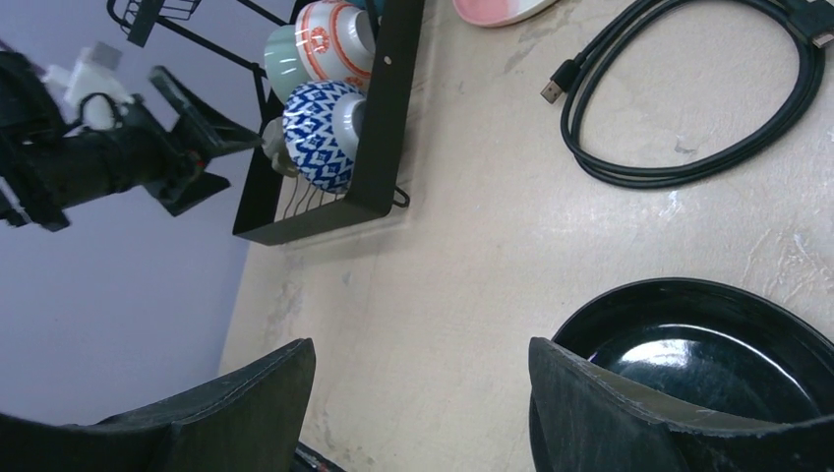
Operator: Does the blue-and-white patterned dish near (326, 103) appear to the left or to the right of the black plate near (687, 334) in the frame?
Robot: Left
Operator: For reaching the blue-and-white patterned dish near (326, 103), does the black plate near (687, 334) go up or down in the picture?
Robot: Up
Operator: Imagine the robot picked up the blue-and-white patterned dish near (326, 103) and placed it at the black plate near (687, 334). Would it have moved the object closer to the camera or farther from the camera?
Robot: Closer
